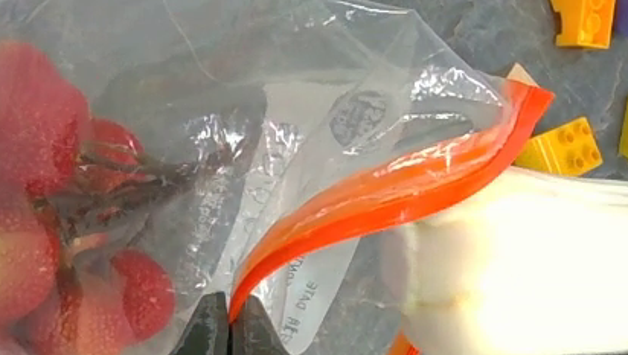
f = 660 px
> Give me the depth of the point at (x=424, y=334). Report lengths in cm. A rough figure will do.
18
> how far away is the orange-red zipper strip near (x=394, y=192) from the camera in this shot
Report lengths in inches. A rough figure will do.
5
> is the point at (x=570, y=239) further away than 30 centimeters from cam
No
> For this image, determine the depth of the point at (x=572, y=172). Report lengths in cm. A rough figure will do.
41
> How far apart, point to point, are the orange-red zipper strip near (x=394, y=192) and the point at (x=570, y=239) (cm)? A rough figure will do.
7
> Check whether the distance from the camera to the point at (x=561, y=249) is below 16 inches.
Yes
